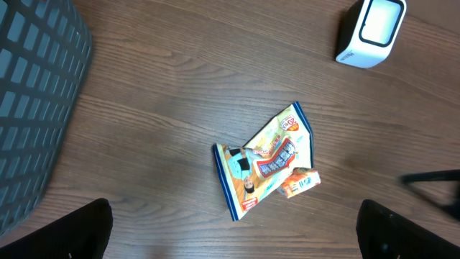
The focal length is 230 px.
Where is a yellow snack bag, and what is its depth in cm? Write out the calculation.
Position in the image: (256, 165)
Edges: (222, 184), (313, 136)
Size in the image = √((313 - 222)² + (184 - 136)²) = 103 px
Actual size ≈ 19.9 cm
Distance = focal length · actual size / size in the image = 230 · 19.9 / 103 = 44.4 cm
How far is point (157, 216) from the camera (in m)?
0.432
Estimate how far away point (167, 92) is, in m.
0.443
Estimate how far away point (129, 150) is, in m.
0.428
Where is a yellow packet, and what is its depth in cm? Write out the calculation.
Position in the image: (304, 179)
Edges: (277, 189), (317, 172)
Size in the image = √((317 - 277)² + (189 - 172)²) = 43 px
Actual size ≈ 8.0 cm
Distance = focal length · actual size / size in the image = 230 · 8.0 / 43 = 42.8 cm
